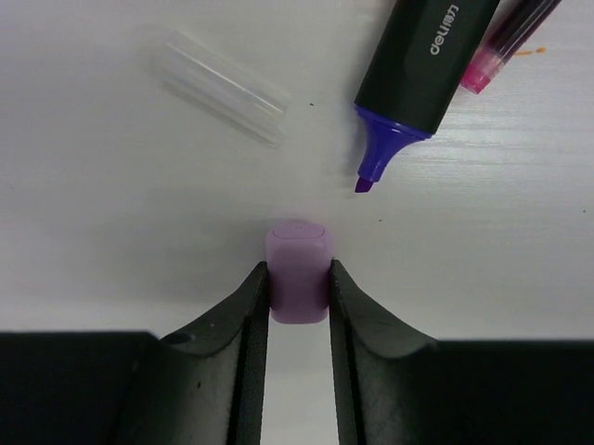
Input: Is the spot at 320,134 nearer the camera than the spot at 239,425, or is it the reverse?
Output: the spot at 239,425
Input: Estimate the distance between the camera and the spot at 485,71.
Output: around 0.109 m
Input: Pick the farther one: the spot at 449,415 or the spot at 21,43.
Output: the spot at 21,43
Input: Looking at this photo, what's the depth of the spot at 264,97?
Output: around 0.118 m
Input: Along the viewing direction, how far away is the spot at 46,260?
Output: around 0.148 m
